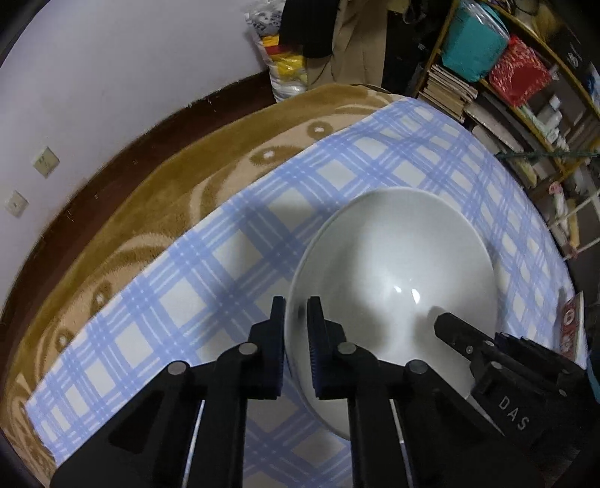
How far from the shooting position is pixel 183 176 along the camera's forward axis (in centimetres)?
28.4

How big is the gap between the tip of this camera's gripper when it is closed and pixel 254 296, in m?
0.041

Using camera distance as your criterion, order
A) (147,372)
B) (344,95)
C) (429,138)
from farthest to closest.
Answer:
(344,95), (429,138), (147,372)

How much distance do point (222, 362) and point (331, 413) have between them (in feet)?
0.194

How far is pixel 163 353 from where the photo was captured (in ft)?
0.443

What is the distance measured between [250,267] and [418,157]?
20.7cm

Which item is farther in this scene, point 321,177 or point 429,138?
point 429,138

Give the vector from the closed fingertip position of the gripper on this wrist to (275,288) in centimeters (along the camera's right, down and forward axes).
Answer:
(-1.5, -0.3, 3.2)

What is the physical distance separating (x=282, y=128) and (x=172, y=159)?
0.560 ft

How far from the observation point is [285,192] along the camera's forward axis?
0.192m

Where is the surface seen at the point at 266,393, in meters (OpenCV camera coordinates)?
(-0.010, 0.048, 0.064)

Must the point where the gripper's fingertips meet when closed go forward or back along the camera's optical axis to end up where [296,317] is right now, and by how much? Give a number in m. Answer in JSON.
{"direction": "back", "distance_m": 0.024}

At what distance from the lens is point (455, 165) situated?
218 mm

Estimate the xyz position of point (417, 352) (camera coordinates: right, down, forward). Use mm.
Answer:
(89, 79, 141)

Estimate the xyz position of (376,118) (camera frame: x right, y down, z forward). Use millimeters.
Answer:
(102, -162, 253)

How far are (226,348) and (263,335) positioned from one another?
7.2 centimetres

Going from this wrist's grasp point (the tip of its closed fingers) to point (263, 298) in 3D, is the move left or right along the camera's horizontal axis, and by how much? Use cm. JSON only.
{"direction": "left", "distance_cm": 2.3}

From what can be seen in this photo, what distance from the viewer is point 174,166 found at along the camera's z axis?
292 mm

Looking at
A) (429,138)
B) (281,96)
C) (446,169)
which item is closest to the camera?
(446,169)

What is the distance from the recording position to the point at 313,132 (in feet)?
0.785

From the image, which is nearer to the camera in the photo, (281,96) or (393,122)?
(393,122)

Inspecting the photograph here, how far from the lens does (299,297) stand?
0.112 meters

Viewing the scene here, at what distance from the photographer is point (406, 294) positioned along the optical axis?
156 mm

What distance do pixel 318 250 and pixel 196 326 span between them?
103 millimetres

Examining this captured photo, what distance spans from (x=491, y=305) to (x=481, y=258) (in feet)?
0.103

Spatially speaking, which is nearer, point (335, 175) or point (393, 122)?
point (335, 175)

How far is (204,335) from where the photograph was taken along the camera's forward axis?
14.5cm
